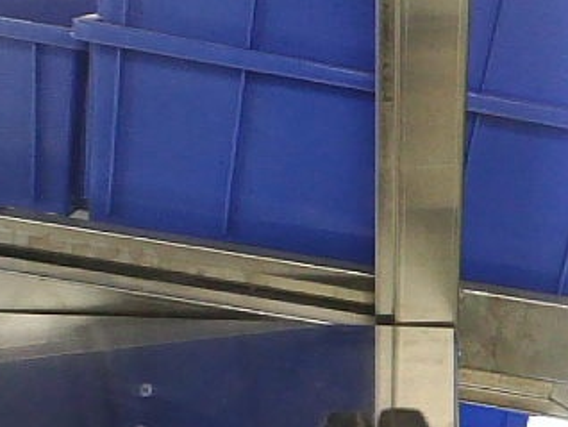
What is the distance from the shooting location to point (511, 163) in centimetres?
73.1

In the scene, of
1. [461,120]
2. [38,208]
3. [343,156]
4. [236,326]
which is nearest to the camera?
[461,120]

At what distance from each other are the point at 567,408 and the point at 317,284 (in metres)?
0.25

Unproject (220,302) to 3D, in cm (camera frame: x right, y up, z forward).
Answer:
(-5.0, -7.1, 70.2)

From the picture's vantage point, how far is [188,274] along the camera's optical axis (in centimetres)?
73.6

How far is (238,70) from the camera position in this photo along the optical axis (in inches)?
28.90

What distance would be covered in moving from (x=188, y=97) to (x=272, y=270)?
16.2cm

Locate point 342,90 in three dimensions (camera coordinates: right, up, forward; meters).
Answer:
(0.047, 0.101, 0.722)

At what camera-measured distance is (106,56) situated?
0.75 metres

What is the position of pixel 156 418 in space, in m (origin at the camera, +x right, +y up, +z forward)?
(-0.077, -0.125, 0.539)

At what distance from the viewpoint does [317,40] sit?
718mm

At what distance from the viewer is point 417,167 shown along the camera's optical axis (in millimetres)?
644

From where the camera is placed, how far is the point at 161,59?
2.441ft

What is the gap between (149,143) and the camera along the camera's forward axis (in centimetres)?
76.9

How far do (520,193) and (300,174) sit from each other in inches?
7.42

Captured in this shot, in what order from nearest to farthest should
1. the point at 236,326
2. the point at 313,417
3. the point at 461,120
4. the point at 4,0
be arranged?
the point at 313,417 → the point at 461,120 → the point at 236,326 → the point at 4,0

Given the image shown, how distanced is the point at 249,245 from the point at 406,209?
0.17 meters

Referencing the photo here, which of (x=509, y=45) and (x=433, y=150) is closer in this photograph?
(x=433, y=150)

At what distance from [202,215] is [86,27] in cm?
17.8

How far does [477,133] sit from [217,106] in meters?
0.22

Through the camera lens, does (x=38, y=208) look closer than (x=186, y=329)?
No

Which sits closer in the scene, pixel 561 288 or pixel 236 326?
pixel 236 326

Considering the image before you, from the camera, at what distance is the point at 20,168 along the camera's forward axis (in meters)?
0.83
